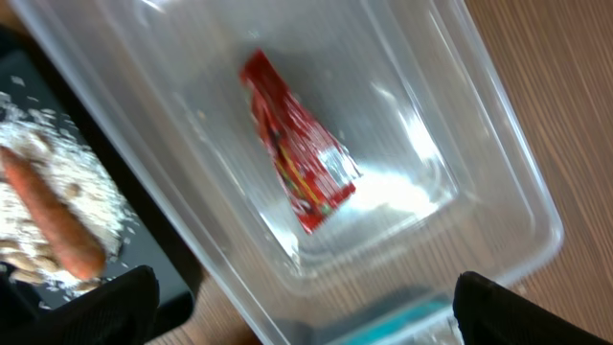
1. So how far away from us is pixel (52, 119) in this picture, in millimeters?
260 mm
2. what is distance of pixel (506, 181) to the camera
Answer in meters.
0.276 m
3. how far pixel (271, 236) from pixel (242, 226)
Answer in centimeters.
2.8 cm
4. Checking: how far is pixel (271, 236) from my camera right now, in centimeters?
28.5 cm
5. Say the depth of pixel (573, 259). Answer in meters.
0.293 m
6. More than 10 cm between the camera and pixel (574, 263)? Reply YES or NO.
YES
